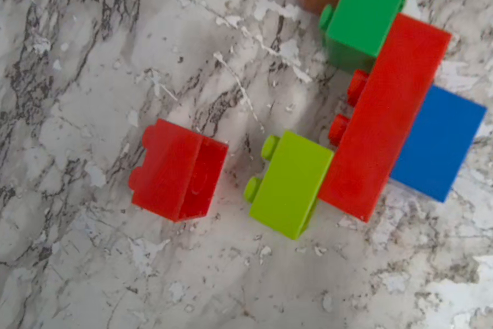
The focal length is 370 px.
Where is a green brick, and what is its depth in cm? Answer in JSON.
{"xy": [282, 196], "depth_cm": 12.7}
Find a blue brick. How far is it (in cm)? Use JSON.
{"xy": [450, 118], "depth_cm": 11.9}
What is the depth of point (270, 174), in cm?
12.8
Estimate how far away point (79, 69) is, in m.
0.175
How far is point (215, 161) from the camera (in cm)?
14.9
